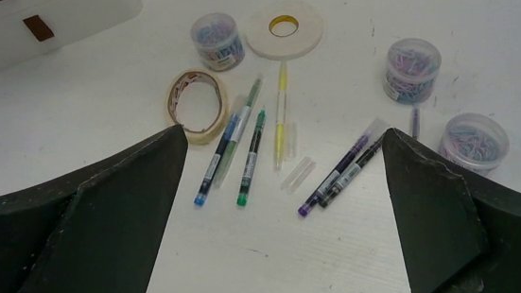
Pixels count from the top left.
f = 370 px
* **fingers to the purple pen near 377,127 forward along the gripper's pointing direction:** 16.0 cm
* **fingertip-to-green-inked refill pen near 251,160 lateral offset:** Left by 4.7 cm
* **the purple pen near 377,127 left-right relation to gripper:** Right
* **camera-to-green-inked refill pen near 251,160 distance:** 41.2 cm
